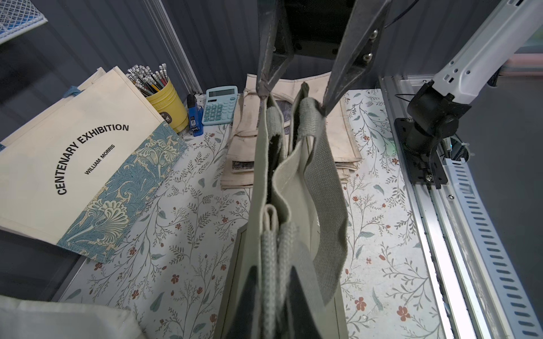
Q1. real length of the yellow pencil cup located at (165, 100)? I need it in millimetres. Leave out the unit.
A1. 124

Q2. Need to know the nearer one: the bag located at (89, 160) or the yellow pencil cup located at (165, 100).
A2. bag

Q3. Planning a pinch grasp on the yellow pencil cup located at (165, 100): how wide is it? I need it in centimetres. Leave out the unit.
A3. 7.1

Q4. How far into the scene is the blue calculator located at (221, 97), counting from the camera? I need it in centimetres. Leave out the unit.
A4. 68.4

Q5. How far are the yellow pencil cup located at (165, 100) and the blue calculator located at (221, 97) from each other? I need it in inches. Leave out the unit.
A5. 8.0

